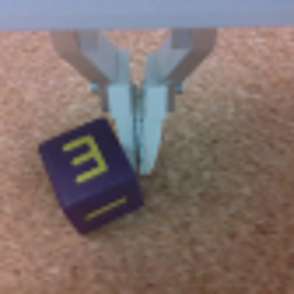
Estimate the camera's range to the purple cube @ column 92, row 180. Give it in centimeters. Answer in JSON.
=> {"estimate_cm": 14.8}
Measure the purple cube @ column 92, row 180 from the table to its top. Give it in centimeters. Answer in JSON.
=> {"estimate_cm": 4.4}
